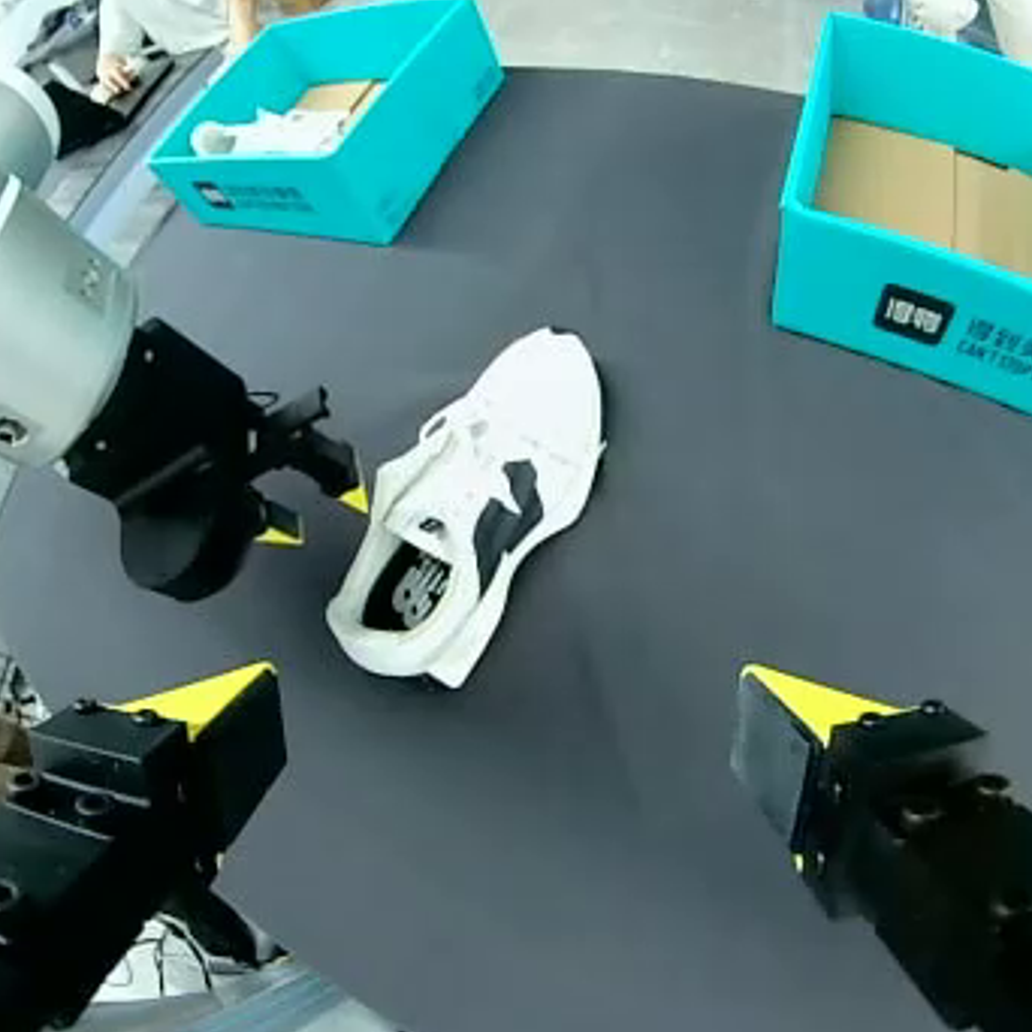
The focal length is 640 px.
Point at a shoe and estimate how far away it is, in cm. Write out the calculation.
Location: (496, 475)
Opposite edges: (360, 665), (581, 344)
Apparent size = √((581 - 360)² + (665 - 344)²) = 390 px
Actual size ≈ 28.2 cm
Distance from the camera = focal length · actual size / apparent size = 640 · 28.2 / 390 = 46.3 cm
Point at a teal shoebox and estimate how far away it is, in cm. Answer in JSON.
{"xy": [426, 52], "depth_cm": 58.2}
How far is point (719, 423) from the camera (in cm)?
47.1
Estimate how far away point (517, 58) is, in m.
2.04
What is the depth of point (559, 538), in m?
0.47
